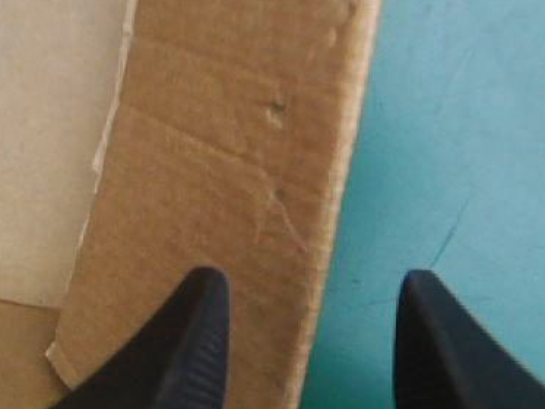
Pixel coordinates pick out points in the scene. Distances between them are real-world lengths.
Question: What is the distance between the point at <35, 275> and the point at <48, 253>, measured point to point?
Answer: 0.9 cm.

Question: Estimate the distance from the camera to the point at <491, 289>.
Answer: 25.5 cm.

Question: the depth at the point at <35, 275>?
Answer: 26.0 cm.

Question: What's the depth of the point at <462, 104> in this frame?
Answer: 24.6 cm.

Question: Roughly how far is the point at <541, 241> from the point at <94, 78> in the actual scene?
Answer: 16.5 cm.

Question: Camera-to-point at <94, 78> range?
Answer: 24.9 cm.

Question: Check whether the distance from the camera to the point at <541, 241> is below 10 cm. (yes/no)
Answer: No.

